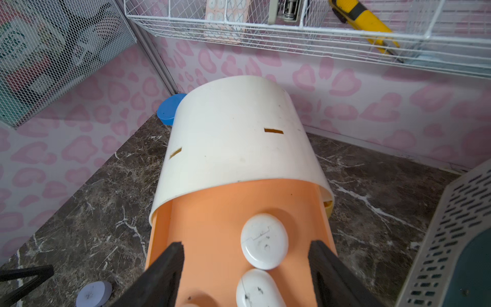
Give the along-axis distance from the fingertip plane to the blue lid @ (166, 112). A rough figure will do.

Approx. 25 cm.

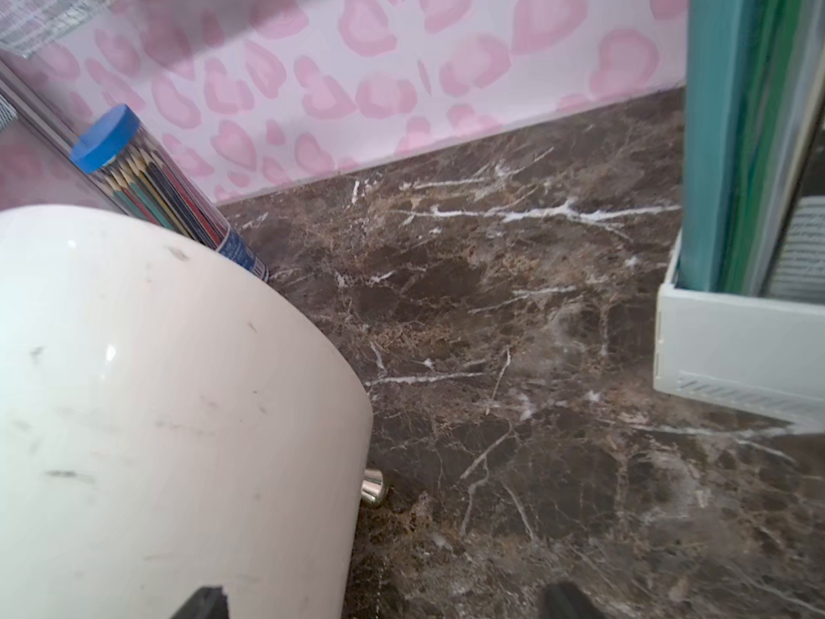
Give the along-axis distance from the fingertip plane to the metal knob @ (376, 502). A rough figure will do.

Approx. 18 cm.

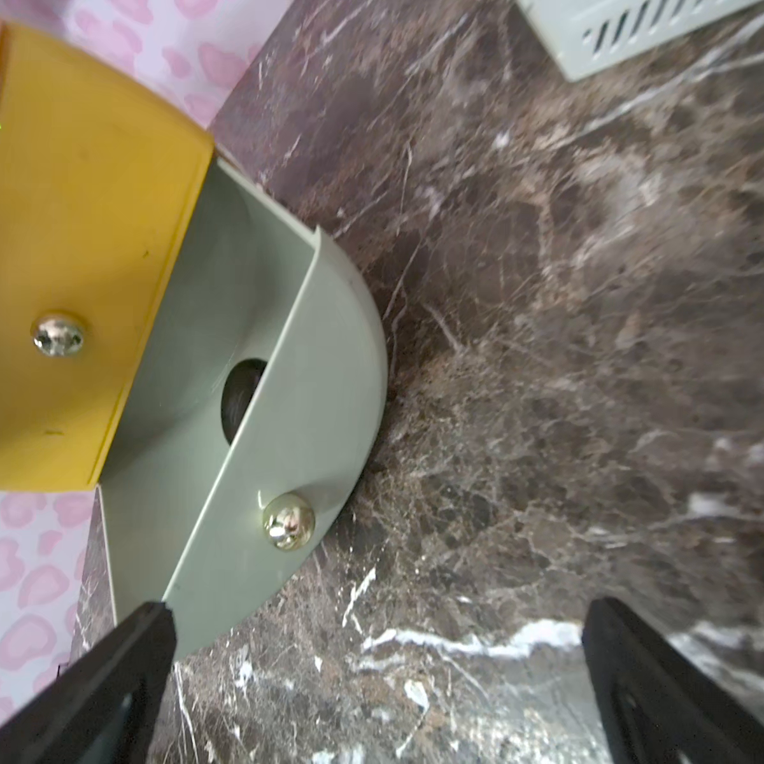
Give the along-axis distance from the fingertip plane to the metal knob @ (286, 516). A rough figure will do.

Approx. 8 cm.

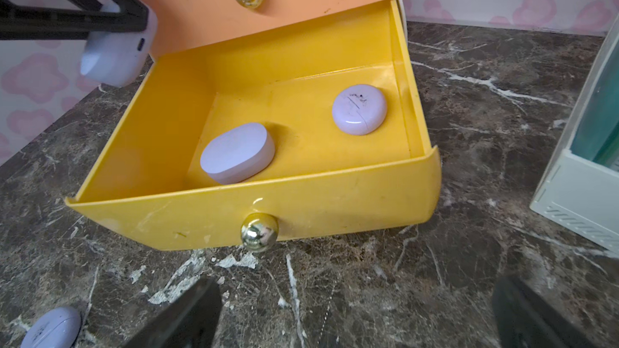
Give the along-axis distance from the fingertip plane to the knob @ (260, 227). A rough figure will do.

Approx. 7 cm.

